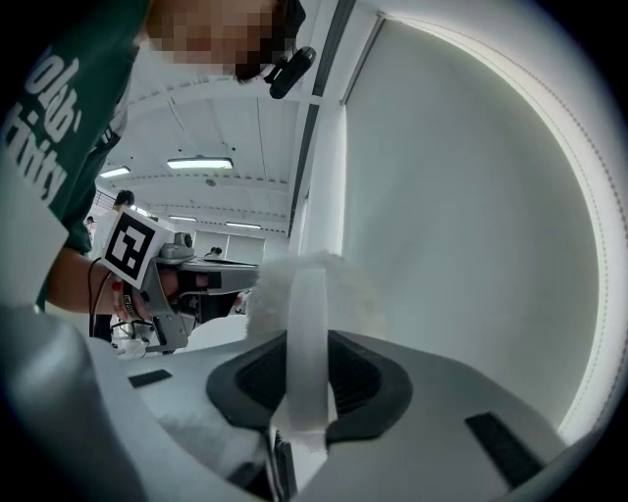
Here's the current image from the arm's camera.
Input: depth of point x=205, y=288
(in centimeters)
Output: Its depth is about 13.7 centimeters.
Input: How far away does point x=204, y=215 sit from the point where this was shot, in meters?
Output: It's roughly 3.898 meters from the lens.
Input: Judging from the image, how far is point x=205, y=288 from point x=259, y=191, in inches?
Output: I'd say 134.2 inches.
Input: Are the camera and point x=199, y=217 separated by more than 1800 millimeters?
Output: Yes.
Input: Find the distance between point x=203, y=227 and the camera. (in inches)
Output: The camera is 190.8 inches from point x=203, y=227.
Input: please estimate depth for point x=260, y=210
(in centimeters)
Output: Approximately 400.3 centimeters.
